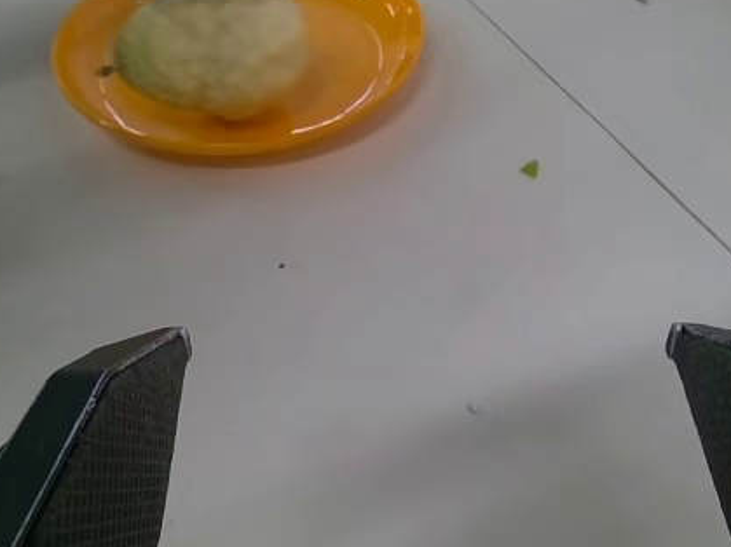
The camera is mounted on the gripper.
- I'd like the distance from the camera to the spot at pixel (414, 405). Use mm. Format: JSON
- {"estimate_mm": 245}
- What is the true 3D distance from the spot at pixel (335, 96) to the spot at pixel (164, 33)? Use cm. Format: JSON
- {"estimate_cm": 9}
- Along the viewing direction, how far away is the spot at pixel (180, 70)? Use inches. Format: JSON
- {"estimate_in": 13}
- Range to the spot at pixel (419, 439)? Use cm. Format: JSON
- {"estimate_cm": 23}
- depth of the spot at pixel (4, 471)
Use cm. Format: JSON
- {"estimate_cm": 6}
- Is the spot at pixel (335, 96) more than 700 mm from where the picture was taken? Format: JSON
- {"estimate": false}
